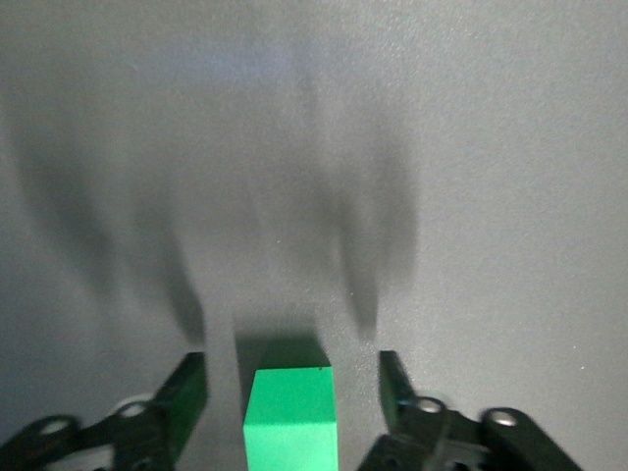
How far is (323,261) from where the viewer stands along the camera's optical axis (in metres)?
0.161

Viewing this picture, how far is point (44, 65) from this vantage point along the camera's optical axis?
5.33 inches

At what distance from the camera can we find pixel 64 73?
136 mm

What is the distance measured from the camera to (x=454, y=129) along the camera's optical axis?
146mm

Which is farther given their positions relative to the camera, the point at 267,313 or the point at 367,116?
the point at 267,313

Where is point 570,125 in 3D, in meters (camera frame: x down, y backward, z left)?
(-0.045, -0.146, -0.098)

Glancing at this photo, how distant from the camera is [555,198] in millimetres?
155

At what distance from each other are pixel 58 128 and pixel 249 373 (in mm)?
128

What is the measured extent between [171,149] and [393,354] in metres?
0.117

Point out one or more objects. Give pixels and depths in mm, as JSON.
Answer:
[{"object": "green cube", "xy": [290, 417], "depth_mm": 144}]

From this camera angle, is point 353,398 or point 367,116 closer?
point 367,116

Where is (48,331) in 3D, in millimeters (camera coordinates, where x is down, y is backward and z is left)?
(40, -167, 119)

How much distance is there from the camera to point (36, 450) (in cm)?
9.3

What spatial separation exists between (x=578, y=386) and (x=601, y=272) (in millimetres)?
60

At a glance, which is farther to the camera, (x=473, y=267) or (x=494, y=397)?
(x=494, y=397)

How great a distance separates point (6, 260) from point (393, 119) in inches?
6.61

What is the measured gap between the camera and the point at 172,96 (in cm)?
14.0

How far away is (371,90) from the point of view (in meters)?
0.141
